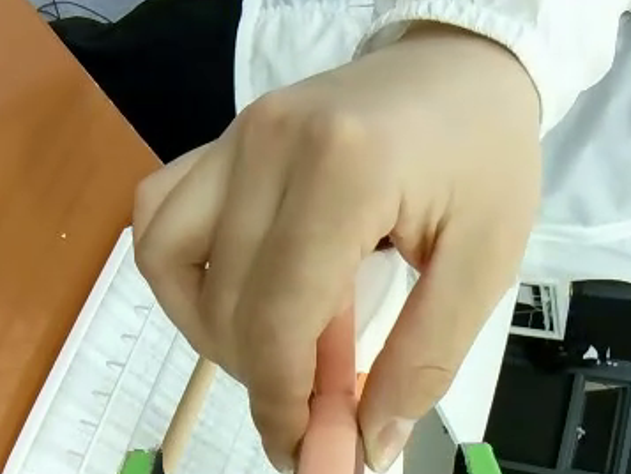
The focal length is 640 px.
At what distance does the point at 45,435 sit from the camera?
44.6 centimetres

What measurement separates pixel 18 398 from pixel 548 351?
4.896 meters

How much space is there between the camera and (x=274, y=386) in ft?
0.536

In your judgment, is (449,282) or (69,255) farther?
(69,255)

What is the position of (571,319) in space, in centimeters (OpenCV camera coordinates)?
(208.2, 63.6, 489.0)

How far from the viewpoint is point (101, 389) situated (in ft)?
1.638

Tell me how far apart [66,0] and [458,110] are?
58.74 inches

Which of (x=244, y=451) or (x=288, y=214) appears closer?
(x=288, y=214)

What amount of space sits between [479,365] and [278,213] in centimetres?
143.1

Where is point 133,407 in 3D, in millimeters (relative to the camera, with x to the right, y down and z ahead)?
(-160, 148, 533)

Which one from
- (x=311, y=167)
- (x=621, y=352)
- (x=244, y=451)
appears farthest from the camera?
(x=621, y=352)

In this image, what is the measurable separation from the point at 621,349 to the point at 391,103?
513.4cm

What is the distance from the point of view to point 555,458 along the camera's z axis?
172.62 inches

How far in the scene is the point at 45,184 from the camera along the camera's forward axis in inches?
17.72

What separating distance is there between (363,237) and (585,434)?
16.144ft

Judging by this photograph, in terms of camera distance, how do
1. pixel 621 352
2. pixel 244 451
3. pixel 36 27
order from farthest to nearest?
1. pixel 621 352
2. pixel 244 451
3. pixel 36 27

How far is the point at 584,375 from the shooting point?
15.190 feet

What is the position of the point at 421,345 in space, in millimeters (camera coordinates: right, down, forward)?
(28, 29, 167)

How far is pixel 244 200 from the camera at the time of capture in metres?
0.170

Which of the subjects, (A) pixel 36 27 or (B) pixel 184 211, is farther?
(A) pixel 36 27

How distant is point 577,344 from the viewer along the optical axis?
474.1cm

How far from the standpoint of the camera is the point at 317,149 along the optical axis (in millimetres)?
158

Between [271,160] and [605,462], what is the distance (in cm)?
490.5
